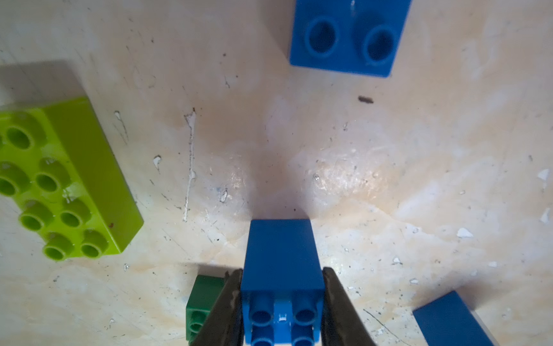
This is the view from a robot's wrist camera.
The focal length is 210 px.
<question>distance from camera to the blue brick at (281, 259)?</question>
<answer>3.7 inches</answer>
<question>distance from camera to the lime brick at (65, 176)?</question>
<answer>3.2 inches</answer>
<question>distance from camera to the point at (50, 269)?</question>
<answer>5.3 inches</answer>
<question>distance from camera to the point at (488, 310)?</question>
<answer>6.0 inches</answer>
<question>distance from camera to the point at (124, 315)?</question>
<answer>6.2 inches</answer>
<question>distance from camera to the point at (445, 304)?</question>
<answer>5.6 inches</answer>
